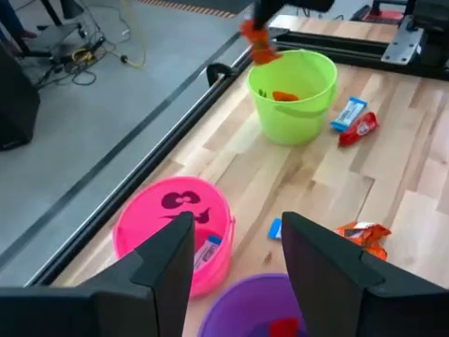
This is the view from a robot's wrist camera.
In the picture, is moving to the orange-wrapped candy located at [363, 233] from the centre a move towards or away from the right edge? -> towards
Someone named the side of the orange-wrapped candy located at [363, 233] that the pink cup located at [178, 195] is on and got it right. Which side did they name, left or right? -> left
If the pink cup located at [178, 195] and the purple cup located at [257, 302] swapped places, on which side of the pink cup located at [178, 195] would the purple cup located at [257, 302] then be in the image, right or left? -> left
